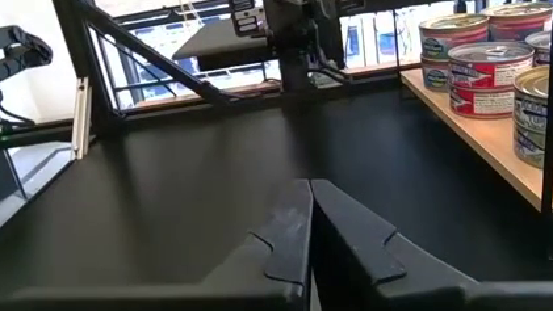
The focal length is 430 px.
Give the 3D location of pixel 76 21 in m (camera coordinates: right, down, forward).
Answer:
(-0.333, -0.223, 0.692)

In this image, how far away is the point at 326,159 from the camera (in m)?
0.527

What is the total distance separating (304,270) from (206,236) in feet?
1.196

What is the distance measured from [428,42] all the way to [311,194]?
506 mm

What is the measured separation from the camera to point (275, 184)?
0.488m

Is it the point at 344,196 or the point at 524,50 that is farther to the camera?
the point at 524,50

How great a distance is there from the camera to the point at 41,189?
1.911 feet

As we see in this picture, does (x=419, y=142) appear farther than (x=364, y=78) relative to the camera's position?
No

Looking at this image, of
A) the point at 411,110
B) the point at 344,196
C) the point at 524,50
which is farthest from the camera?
the point at 411,110

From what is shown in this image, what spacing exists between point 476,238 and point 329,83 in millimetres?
453

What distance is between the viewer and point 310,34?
69.2 centimetres

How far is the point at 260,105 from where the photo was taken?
0.753 meters

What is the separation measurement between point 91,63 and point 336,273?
0.730 m

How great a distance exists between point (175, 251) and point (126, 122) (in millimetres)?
418

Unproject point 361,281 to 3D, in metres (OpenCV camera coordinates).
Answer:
(0.013, 0.019, 0.066)

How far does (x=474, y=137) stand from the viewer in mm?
418

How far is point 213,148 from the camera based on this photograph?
61.8cm

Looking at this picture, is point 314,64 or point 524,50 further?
point 314,64

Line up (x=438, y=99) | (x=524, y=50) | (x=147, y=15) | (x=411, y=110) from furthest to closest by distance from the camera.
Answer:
1. (x=147, y=15)
2. (x=411, y=110)
3. (x=438, y=99)
4. (x=524, y=50)

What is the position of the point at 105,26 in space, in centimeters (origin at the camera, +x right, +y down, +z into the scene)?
(-29.1, -22.0, 71.1)

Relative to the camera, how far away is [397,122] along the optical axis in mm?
595

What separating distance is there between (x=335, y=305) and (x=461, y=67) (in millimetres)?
424

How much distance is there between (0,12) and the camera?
258.4 cm
